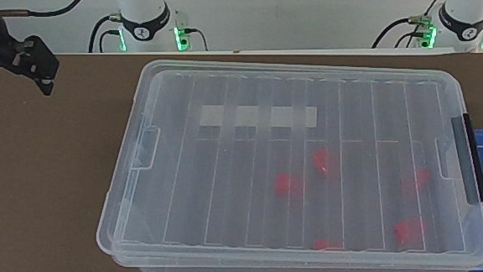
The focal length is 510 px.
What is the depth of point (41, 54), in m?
0.66
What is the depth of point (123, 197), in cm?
80.1
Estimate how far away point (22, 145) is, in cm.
107.7
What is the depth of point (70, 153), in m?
1.07
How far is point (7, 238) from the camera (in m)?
0.95
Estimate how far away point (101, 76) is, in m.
1.19
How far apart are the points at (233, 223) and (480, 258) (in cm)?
37.4
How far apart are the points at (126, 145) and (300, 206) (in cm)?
31.0
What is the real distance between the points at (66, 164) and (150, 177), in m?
0.32
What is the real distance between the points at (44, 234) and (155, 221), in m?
0.31
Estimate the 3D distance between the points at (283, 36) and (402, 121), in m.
1.21
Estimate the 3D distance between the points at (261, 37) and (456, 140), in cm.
128.0
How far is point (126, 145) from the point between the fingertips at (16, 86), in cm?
18.5
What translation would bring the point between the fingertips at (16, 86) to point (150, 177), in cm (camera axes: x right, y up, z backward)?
16.0, -13.3, -10.1
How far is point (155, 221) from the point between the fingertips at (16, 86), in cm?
27.3
